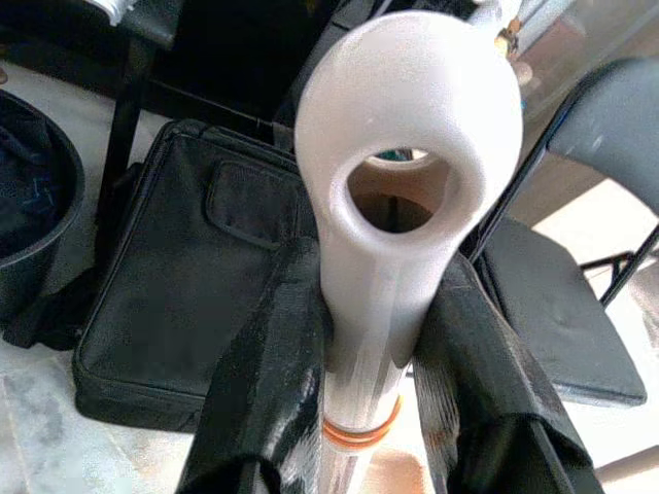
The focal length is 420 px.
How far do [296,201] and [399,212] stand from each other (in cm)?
76.2

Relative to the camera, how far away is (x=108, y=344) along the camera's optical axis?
0.505m

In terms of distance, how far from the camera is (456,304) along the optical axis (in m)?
0.070

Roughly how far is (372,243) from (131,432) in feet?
2.577

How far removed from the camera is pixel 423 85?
0.188 ft

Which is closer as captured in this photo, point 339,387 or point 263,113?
point 339,387

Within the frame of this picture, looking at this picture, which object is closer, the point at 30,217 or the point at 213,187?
the point at 30,217

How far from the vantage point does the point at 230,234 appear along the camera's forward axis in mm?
691

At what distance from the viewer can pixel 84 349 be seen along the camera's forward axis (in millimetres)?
491

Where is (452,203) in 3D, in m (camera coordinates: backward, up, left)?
(-0.060, 0.006, -0.017)

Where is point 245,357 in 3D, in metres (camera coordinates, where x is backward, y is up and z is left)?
(-0.062, -0.017, 0.013)

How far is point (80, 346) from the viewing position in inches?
19.41

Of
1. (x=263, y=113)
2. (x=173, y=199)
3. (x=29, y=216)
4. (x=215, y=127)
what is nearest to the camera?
(x=29, y=216)

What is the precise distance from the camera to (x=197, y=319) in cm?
57.8

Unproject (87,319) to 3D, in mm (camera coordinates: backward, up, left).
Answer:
(-512, -93, 307)

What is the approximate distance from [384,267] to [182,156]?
74.2 cm

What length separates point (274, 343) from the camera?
0.206ft

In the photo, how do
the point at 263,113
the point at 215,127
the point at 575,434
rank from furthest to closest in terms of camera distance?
1. the point at 263,113
2. the point at 215,127
3. the point at 575,434

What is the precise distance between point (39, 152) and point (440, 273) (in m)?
0.652

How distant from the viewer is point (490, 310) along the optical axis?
0.070 m

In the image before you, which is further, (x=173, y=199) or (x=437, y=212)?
(x=173, y=199)

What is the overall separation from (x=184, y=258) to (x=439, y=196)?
0.605 meters
